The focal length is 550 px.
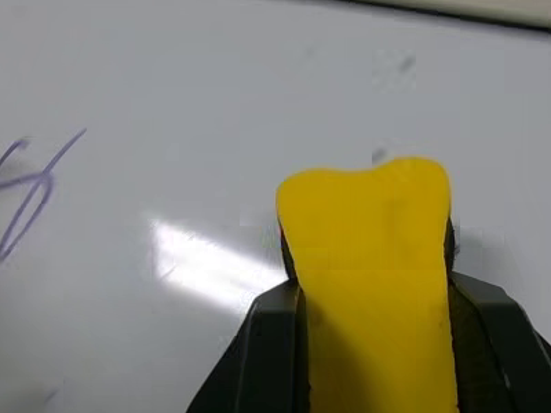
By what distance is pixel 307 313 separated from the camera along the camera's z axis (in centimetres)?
9.4

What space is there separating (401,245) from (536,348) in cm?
3.4

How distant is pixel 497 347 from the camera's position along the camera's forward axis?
0.070 metres

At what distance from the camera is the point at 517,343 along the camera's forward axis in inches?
2.77

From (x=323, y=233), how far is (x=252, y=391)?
42mm

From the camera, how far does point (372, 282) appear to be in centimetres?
9.5

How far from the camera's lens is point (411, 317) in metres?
0.091

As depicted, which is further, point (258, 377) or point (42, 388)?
point (42, 388)

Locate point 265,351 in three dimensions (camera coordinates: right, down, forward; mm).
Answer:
(-1, 20, 73)

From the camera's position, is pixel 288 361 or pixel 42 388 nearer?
pixel 288 361

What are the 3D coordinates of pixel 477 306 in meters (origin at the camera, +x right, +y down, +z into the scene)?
(0.030, 0.015, 0.079)

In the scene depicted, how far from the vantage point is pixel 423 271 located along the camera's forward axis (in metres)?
0.095

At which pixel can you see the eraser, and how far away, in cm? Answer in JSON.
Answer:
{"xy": [375, 329], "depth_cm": 9.1}

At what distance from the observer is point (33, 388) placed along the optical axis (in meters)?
0.145

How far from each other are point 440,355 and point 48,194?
5.46 inches

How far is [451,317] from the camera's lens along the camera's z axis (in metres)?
0.091
